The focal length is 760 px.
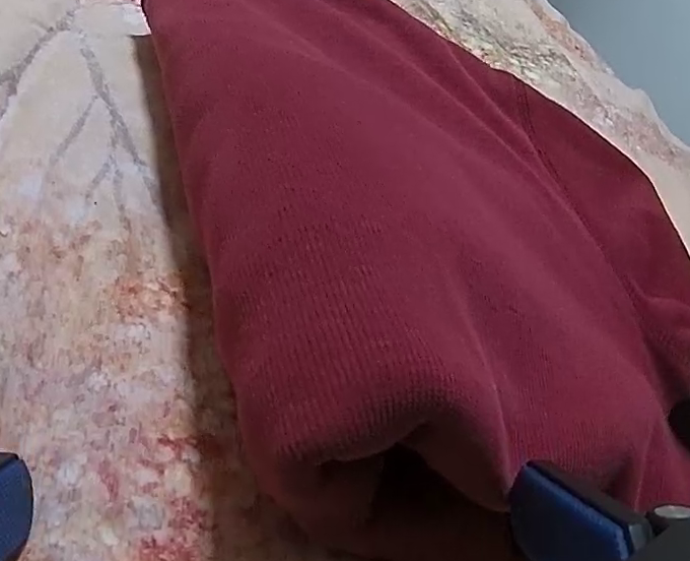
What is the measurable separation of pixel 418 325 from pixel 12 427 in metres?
0.086

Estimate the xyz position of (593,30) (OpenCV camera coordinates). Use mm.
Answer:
(819, -804, 2273)

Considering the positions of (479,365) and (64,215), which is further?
(64,215)

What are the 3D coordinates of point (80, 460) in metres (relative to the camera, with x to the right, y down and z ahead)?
(-0.055, 0.038, 0.147)

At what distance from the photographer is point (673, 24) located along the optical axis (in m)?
1.971

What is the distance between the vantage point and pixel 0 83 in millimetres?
240

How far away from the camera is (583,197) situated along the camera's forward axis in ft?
1.061

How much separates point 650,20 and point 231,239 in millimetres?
2255

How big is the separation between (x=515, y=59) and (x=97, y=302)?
1.697 ft

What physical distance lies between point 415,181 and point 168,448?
84 millimetres

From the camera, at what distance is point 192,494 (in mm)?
154

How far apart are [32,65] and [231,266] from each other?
15.7 cm

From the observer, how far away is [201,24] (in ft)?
0.792

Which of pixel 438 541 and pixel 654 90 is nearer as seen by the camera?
pixel 438 541

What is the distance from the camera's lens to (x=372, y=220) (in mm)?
162

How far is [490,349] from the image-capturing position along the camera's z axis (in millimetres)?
158

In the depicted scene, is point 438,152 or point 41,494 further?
point 438,152

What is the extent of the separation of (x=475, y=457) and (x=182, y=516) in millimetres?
62

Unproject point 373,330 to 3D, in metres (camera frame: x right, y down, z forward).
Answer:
(0.005, 0.009, 0.142)

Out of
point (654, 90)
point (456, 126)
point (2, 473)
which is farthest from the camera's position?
point (654, 90)

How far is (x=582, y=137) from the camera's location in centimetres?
34.7

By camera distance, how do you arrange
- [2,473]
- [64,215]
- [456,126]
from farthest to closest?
[456,126] > [64,215] > [2,473]

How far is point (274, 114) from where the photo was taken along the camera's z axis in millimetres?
195
